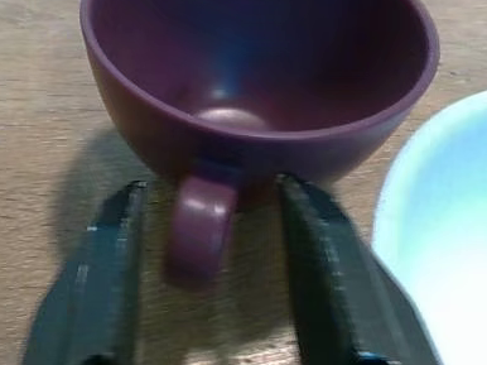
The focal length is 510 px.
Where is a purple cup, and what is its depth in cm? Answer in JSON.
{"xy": [256, 42], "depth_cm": 18.1}
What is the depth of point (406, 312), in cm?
7.0
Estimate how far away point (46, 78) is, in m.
0.222
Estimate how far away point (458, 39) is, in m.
0.257
